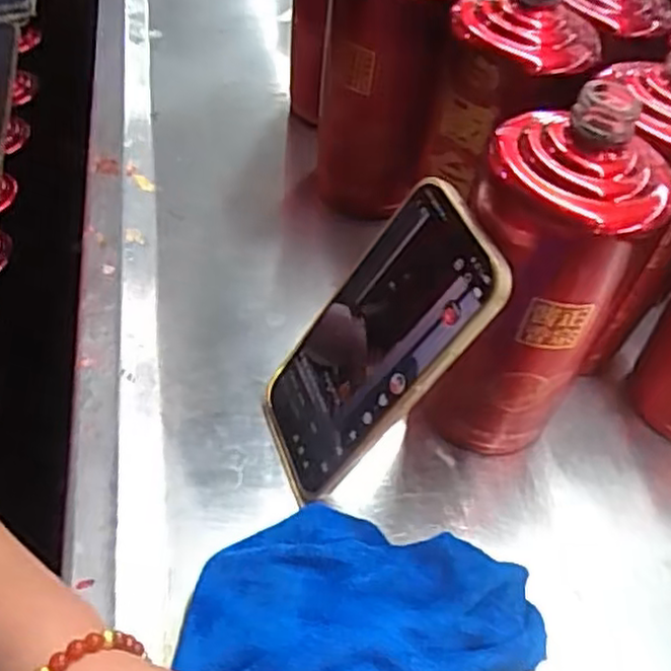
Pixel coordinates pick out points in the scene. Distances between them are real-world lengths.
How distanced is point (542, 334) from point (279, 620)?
0.169 meters

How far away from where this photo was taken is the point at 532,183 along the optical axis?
299mm

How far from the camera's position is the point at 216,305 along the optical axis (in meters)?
0.458

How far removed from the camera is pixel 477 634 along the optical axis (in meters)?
0.313

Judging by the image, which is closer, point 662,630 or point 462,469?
point 662,630

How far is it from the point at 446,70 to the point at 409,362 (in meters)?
0.173

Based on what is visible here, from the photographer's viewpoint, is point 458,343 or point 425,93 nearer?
point 458,343

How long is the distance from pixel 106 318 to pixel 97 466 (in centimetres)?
9.8

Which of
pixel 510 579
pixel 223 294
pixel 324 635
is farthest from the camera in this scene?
pixel 223 294

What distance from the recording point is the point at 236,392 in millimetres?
419

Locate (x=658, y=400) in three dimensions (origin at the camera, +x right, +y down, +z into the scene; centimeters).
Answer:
(19.3, 3.9, 42.5)

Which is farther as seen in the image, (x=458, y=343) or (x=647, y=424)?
(x=647, y=424)

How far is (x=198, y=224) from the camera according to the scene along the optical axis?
506 millimetres

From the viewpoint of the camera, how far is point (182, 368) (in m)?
0.423

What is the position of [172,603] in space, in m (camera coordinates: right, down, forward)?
(-0.073, 0.122, 0.337)

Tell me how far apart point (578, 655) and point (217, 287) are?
0.294m

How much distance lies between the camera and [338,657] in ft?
0.937

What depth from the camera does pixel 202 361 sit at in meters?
0.428

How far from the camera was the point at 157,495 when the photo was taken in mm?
370

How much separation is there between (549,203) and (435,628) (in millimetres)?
184

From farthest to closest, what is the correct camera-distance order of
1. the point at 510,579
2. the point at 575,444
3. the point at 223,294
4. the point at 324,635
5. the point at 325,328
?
the point at 223,294, the point at 575,444, the point at 325,328, the point at 510,579, the point at 324,635

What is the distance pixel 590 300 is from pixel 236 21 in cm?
118.7

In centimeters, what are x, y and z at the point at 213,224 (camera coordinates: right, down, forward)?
(-8.3, -7.5, 50.6)
